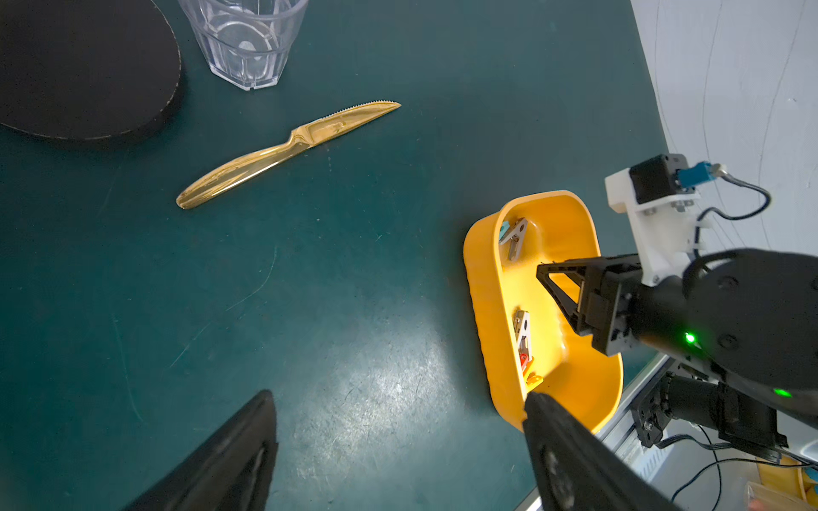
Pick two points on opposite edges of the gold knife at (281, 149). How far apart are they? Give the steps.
Real size ≈ 19.8 cm
Edges: (176, 201), (382, 100)
Apparent size = √((382 - 176)² + (201 - 100)²) = 229 px
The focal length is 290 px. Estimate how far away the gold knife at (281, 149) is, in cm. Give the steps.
Distance = focal length × real size / apparent size = 290 × 19.8 / 229 = 25.1 cm
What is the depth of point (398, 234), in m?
0.291
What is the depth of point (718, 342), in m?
0.178
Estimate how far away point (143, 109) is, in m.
0.193
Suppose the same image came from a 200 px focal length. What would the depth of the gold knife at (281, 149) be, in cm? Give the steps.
Distance = focal length × real size / apparent size = 200 × 19.8 / 229 = 17.3 cm
